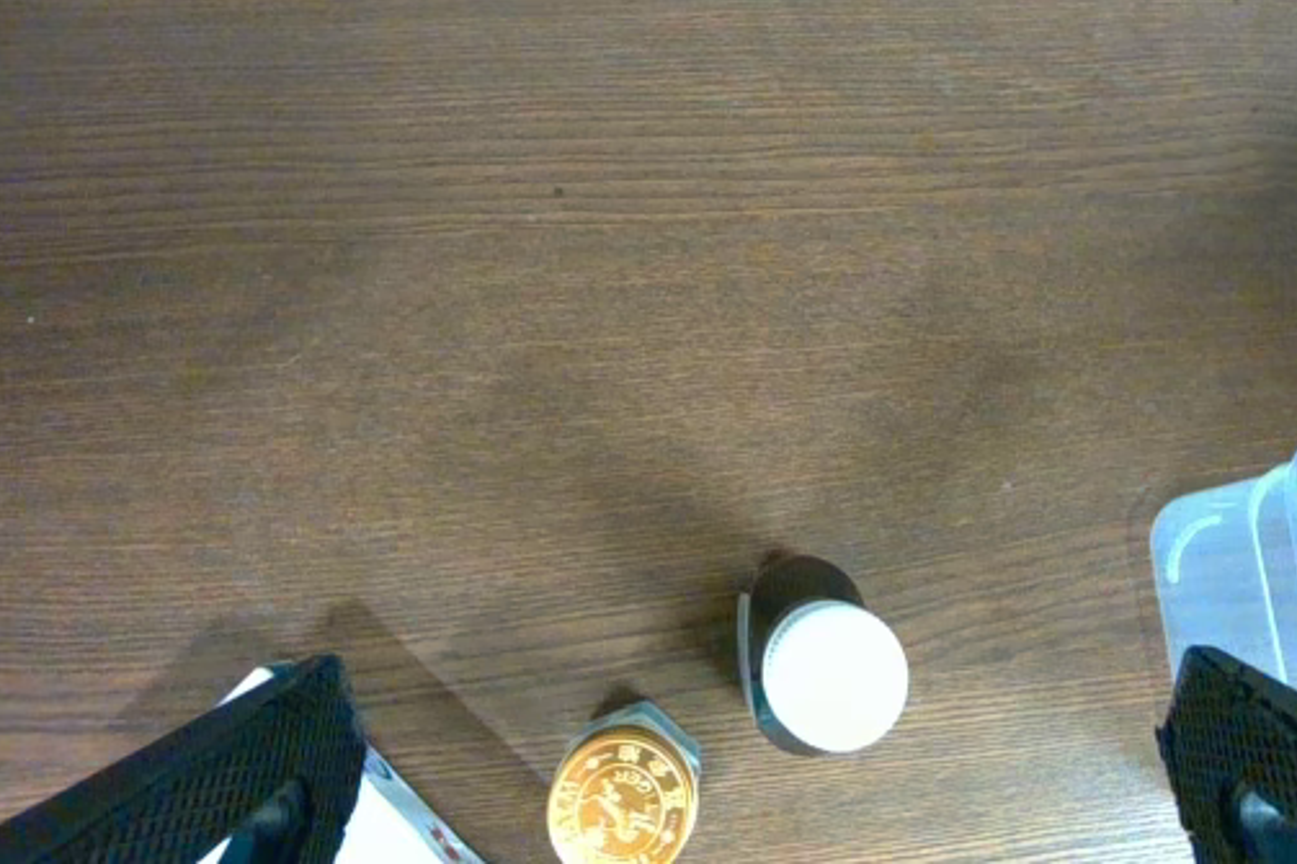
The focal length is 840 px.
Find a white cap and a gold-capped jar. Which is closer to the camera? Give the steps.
White cap: at (834, 656), depth ≈ 17.7 cm
Gold-capped jar: at (622, 811), depth ≈ 22.1 cm
Depths: 17.7 < 22.1
Answer: white cap
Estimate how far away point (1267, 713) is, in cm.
7.7
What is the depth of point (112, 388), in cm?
28.6
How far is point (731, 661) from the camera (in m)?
0.281
